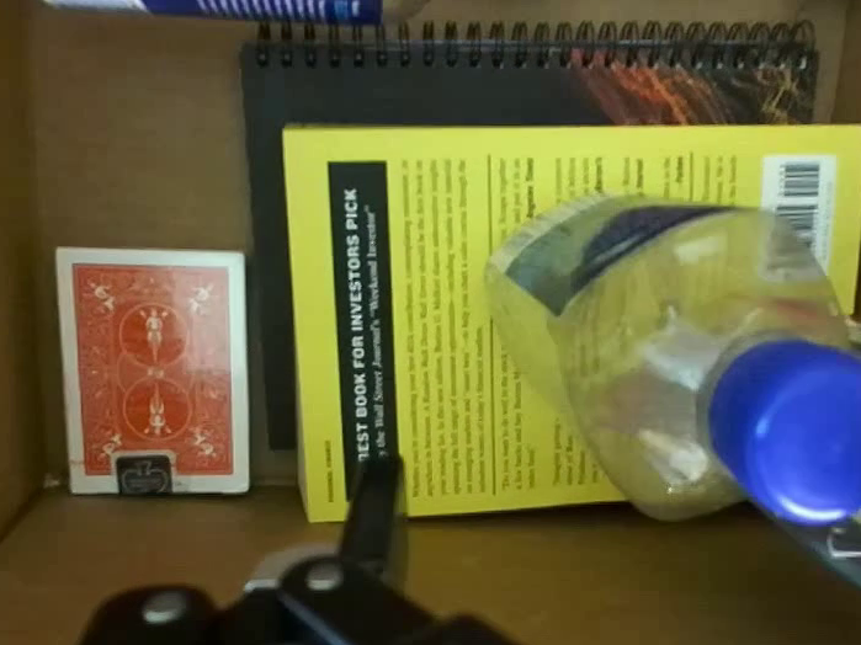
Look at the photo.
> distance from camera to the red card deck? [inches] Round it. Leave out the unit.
13
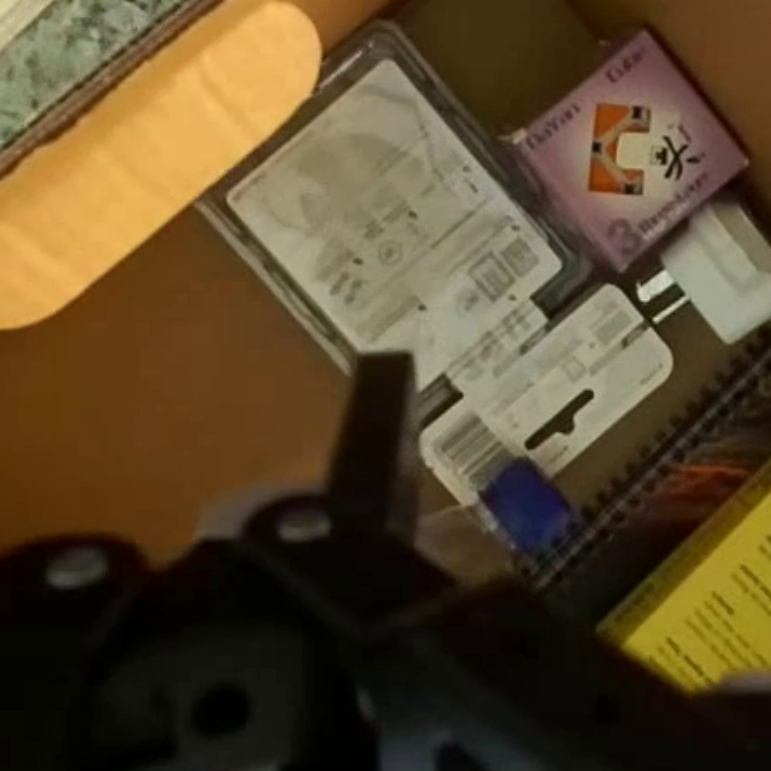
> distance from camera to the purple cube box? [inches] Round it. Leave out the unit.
17
